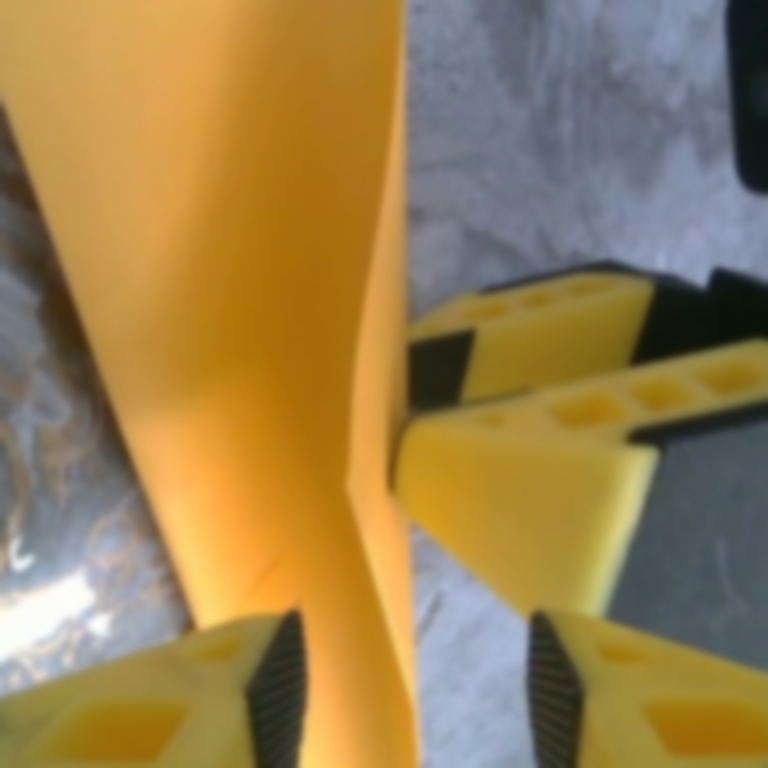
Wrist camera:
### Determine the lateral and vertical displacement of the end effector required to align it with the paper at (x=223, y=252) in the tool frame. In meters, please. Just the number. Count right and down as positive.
(-0.030, -0.037)

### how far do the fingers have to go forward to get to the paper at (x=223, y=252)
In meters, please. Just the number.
0.044

